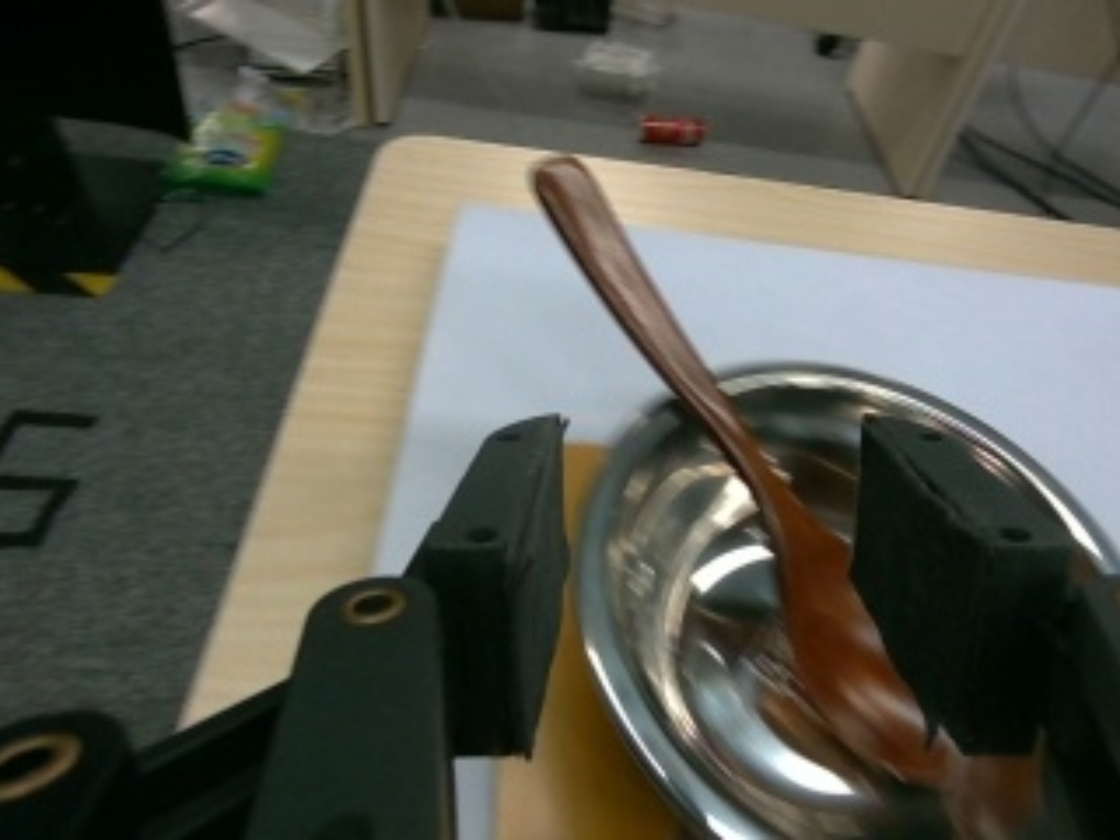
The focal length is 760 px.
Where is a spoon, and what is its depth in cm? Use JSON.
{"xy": [855, 687], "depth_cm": 18.0}
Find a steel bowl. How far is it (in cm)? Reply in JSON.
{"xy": [708, 621], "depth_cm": 20.1}
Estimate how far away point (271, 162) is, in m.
1.388
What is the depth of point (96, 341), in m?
1.060
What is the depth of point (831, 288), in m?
0.324
